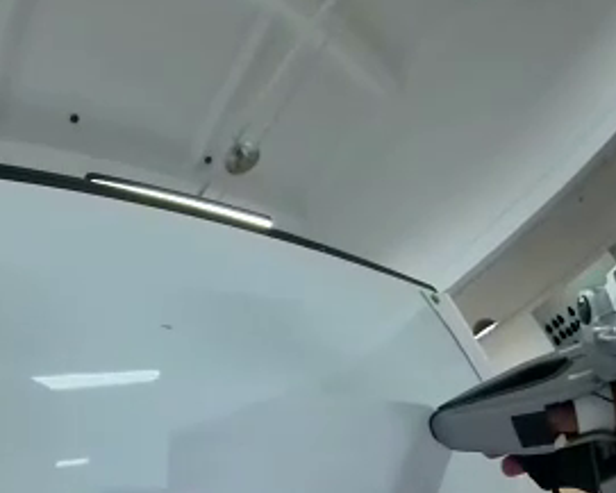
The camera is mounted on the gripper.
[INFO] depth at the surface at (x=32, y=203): 0.7 feet
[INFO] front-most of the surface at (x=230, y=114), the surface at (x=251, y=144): the surface at (x=251, y=144)
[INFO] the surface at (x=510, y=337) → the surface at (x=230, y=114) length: 25.4 feet
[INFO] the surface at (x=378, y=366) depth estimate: 1.2 feet
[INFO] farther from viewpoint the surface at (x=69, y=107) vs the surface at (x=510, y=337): the surface at (x=510, y=337)
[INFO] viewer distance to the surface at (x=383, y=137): 11.2 feet
